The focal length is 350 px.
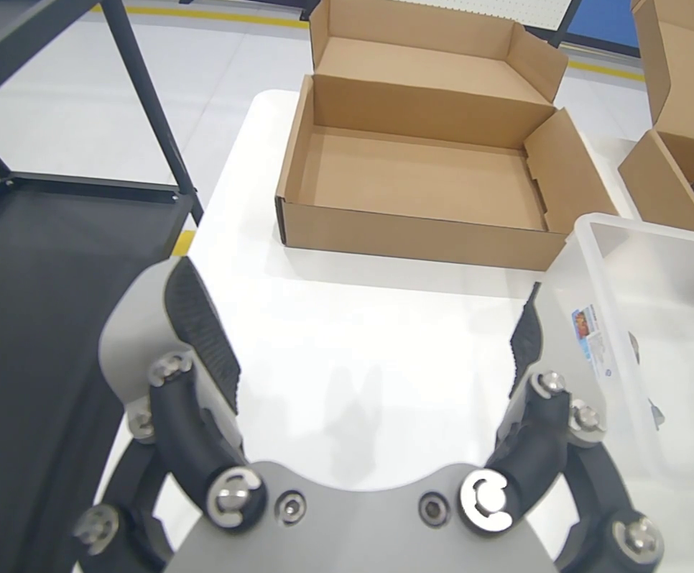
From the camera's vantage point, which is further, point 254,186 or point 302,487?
point 254,186

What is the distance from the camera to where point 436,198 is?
0.40 metres

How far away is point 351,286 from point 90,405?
0.36m

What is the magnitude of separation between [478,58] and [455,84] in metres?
0.14

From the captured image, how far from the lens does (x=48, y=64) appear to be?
136.9 centimetres

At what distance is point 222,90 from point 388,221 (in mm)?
1414

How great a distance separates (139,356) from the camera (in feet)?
0.28

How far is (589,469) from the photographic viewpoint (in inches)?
3.05

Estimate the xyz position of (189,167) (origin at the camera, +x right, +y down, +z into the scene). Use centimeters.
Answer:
(-54.3, -40.7, 114.8)

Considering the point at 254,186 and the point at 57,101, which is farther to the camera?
the point at 57,101

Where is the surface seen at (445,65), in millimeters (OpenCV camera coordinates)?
(141, -318, 473)

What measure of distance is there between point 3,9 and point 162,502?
19.40 inches

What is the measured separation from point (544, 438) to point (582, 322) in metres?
0.22

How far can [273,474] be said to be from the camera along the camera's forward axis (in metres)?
0.07

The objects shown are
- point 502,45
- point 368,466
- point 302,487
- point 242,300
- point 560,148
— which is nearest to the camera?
point 302,487

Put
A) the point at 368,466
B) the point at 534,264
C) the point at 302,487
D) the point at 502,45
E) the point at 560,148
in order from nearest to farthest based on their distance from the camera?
1. the point at 302,487
2. the point at 368,466
3. the point at 534,264
4. the point at 560,148
5. the point at 502,45

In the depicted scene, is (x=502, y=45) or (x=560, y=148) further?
(x=502, y=45)

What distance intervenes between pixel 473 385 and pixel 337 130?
0.34 meters

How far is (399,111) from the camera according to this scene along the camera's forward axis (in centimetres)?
42.0

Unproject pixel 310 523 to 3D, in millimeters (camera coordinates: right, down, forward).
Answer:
(-6, 42, 61)

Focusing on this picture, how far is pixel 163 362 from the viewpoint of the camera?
8.3 centimetres

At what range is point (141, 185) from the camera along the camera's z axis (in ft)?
1.96

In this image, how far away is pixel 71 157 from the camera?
1120 mm
